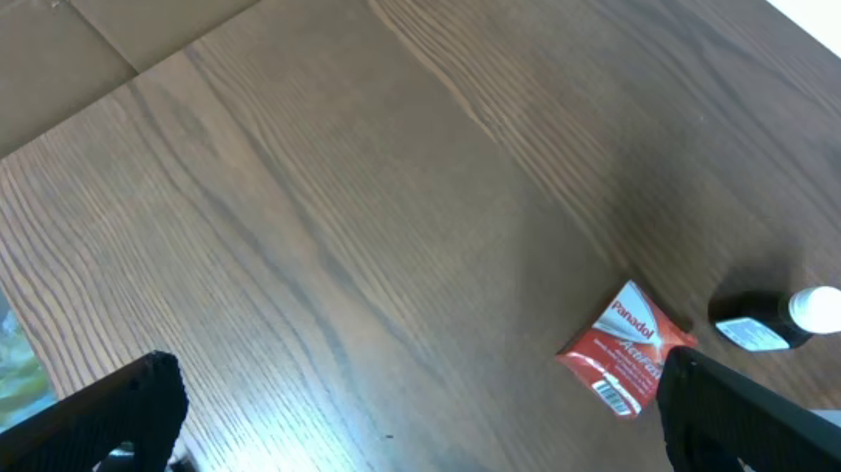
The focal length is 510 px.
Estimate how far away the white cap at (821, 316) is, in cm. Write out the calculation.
Physical size ~ 3.1 cm
Endpoints: (821, 287), (821, 333)
Apparent size = 333 - 287 = 46 px
Distance = focal length * physical size / apparent size = 510 * 3.1 / 46 = 34.4 cm
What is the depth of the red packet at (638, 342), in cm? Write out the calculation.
Physical size ~ 8.4 cm
Endpoints: (593, 391), (664, 315)
Apparent size = sqrt((664 - 593)**2 + (391 - 315)**2) = 104 px
Distance = focal length * physical size / apparent size = 510 * 8.4 / 104 = 41.2 cm
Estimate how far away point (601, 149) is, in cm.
49.4
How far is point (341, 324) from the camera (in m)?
0.442
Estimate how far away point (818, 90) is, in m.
0.514
